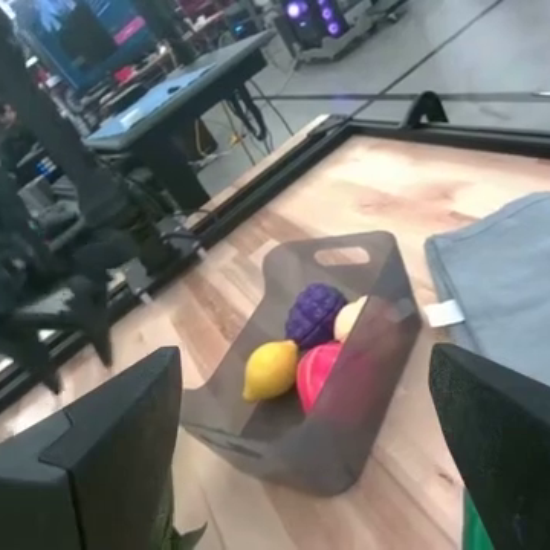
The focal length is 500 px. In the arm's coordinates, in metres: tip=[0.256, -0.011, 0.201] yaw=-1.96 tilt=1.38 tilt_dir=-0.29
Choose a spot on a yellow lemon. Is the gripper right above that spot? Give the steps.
Yellow lemon: at (269, 367)
Going straight down, the gripper lands: below the picture
Error right in the picture ≈ -0.104 m
Error up in the picture ≈ 0.224 m
Picture right, in the arm's axes = (cos(yaw), sin(yaw)) = (cos(-1.96), sin(-1.96)) = (-0.379, -0.925)
Picture up, in the arm's axes = (-sin(yaw), cos(yaw)) = (0.925, -0.379)
Move = error right · picture right + error up · picture up = -0.104 · (-0.379, -0.925) + 0.224 · (0.925, -0.379) = (0.247, 0.011) m
Goal = tip + move = (0.256, -0.011) + (0.247, 0.011) = (0.503, 0.000) m
Length of the move = √(0.247² + 0.011²) = 0.247 m
Lined up (within 0.02 m)? 0.247 ≥ 0.02, so no
